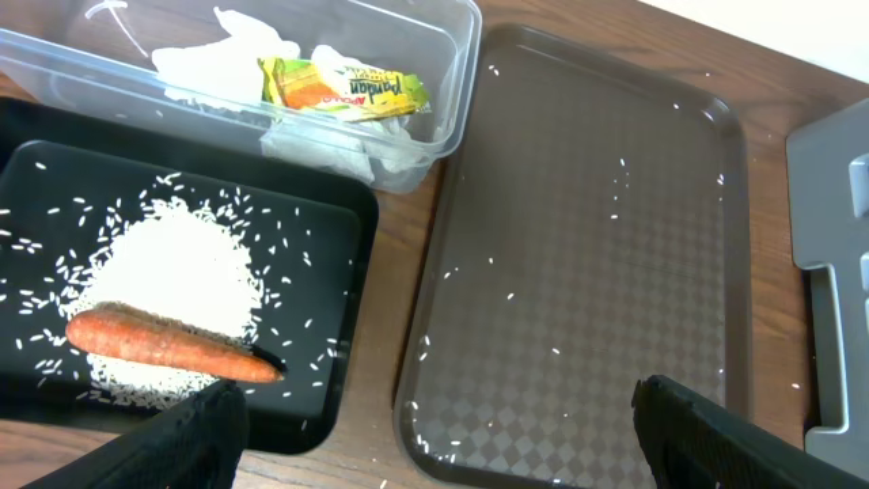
Prompt: Looking at the fingertips, which is closer: the black tray at <103, 158> or the carrot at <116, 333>? Answer in a sentence.
Response: Pretty sure it's the carrot.

